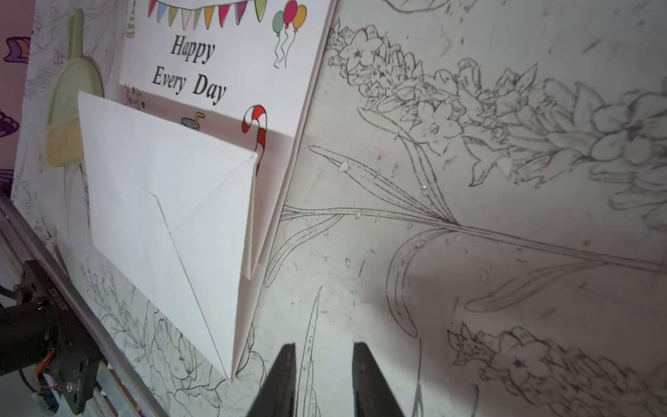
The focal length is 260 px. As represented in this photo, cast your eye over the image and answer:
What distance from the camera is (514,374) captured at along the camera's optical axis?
103 mm

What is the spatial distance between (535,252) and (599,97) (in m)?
0.055

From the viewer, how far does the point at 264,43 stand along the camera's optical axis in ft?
0.527

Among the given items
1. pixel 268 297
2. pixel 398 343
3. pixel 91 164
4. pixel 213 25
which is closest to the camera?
pixel 398 343

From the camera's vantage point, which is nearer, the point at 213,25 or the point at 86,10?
the point at 213,25

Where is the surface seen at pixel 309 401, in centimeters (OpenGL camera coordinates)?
(-1.3, -10.0, -14.2)

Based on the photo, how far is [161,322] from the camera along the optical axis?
20.3 cm

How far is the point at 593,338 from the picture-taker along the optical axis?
9.4 cm

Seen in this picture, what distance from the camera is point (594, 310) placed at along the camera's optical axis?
94 mm

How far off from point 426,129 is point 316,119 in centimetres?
5.9

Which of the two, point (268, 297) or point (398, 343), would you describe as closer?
point (398, 343)

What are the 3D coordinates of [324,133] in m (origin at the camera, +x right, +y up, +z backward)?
(-0.005, 0.038, -0.142)

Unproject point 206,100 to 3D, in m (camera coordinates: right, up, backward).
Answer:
(-0.091, 0.072, -0.183)

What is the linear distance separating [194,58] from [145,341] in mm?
220

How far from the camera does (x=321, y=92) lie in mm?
143

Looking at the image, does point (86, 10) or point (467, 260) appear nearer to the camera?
point (467, 260)

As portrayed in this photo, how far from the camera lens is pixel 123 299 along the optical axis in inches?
9.08

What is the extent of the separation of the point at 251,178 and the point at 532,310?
0.132m

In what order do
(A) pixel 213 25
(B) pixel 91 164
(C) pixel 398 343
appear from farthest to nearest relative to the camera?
1. (B) pixel 91 164
2. (A) pixel 213 25
3. (C) pixel 398 343

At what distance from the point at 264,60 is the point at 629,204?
0.589 feet

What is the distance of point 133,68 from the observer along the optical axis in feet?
0.739

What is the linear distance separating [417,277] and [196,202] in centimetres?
13.2

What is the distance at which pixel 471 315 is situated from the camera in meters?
0.110
